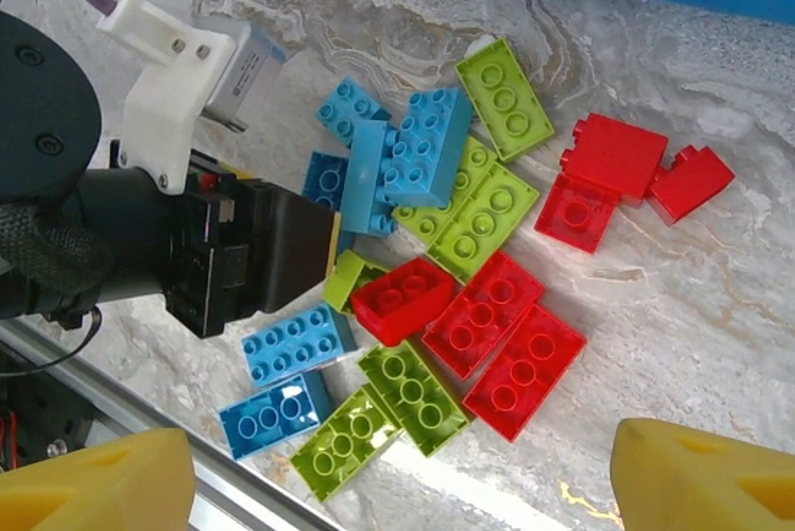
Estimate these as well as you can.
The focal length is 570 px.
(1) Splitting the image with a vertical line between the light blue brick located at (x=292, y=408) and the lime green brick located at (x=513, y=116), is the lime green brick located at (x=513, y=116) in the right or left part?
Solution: right
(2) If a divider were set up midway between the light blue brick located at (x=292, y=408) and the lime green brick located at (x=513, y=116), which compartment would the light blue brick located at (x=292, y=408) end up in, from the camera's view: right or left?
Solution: left
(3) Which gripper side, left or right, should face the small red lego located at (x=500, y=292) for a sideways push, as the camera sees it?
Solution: right
